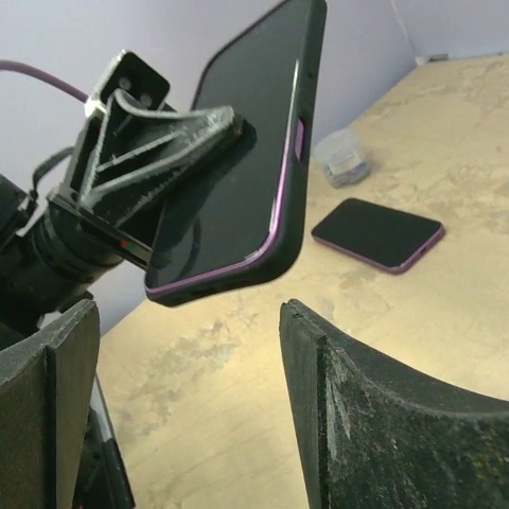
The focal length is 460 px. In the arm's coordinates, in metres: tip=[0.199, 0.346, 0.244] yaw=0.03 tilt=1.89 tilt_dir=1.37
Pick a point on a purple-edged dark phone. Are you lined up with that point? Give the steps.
Purple-edged dark phone: at (230, 228)
Going straight down, the gripper lands: below the image
Error right in the image ~ 0.022 m
Error up in the image ~ 0.024 m
Image right, in the arm's axes = (cos(yaw), sin(yaw)) = (cos(0.03), sin(0.03)) = (1.000, 0.030)
Image up, in the arm's axes = (-sin(yaw), cos(yaw)) = (-0.030, 1.000)
Move = error right * image right + error up * image up = 0.022 * (1.000, 0.030) + 0.024 * (-0.030, 1.000) = (0.021, 0.025) m
Target = tip + move = (0.199, 0.346) + (0.021, 0.025) = (0.220, 0.371) m
Distance to move = sqrt(0.021**2 + 0.025**2) = 0.033 m
Lined up (within 0.02 m)? 0.033 >= 0.02, so no
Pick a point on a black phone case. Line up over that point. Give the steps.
Black phone case: at (268, 267)
Going straight down, the gripper lands: below the image
Error right in the image ~ 0.029 m
Error up in the image ~ 0.001 m
Image right, in the arm's axes = (cos(yaw), sin(yaw)) = (cos(0.03), sin(0.03)) = (1.000, 0.030)
Image up, in the arm's axes = (-sin(yaw), cos(yaw)) = (-0.030, 1.000)
Move = error right * image right + error up * image up = 0.029 * (1.000, 0.030) + 0.001 * (-0.030, 1.000) = (0.029, 0.002) m
Target = tip + move = (0.199, 0.346) + (0.029, 0.002) = (0.228, 0.348) m
Distance to move = sqrt(0.029**2 + 0.002**2) = 0.029 m
Lined up before the move (within 0.02 m)? 0.029 >= 0.02, so no
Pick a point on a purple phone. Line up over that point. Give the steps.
Purple phone: at (383, 235)
Going straight down, the gripper lands: below the image
Error right in the image ~ 0.096 m
Error up in the image ~ 0.303 m
Image right, in the arm's axes = (cos(yaw), sin(yaw)) = (cos(0.03), sin(0.03)) = (1.000, 0.030)
Image up, in the arm's axes = (-sin(yaw), cos(yaw)) = (-0.030, 1.000)
Move = error right * image right + error up * image up = 0.096 * (1.000, 0.030) + 0.303 * (-0.030, 1.000) = (0.087, 0.306) m
Target = tip + move = (0.199, 0.346) + (0.087, 0.306) = (0.286, 0.652) m
Distance to move = sqrt(0.087**2 + 0.306**2) = 0.318 m
Lined up before the move (within 0.02 m)? 0.318 >= 0.02, so no
